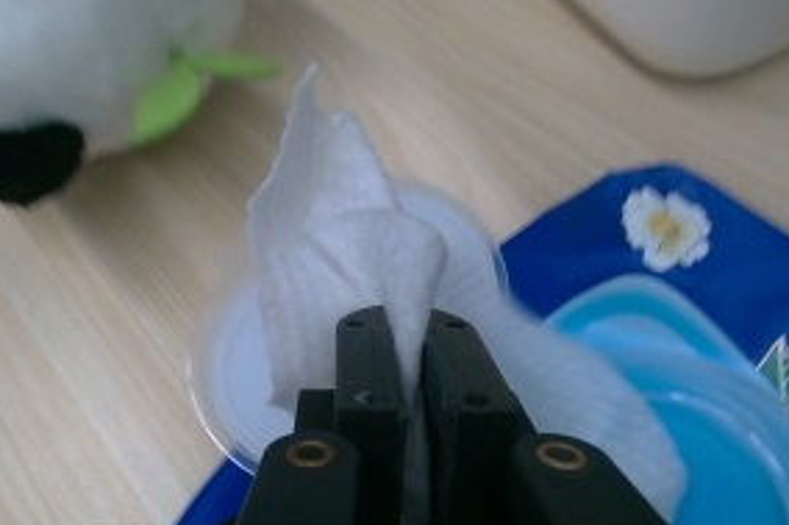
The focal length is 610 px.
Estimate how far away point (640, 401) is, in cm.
11.0
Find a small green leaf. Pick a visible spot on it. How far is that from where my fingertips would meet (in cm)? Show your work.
Where the fingertips would meet: at (386, 346), depth: about 11.2 cm
Small green leaf: at (165, 109), depth: about 18.3 cm
Ahead = object depth - fingertip depth = 18.3 - 11.2 = 7.1 cm
Right of the fingertips: about -6.1 cm
Down from the fingertips: about -6.8 cm
Distance = sqrt(ahead^2 + right^2 + down^2) = sqrt(7.1^2 + (-6.1)^2 + (-6.8)^2) = 11.6 cm
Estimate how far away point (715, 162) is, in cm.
21.4
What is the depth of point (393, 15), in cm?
25.6
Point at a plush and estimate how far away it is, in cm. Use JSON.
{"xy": [29, 73], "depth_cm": 15.8}
